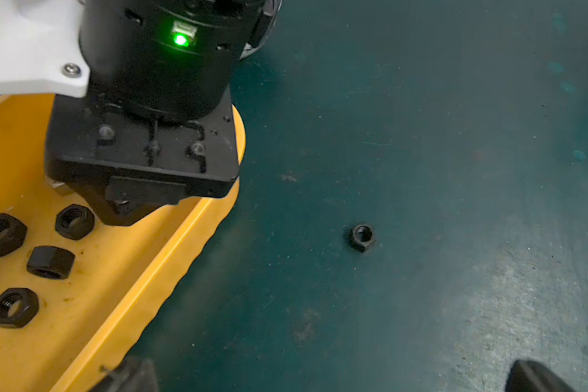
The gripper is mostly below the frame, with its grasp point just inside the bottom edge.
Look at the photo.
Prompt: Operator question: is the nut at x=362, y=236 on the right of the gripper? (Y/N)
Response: Y

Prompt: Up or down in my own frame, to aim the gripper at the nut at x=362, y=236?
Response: down

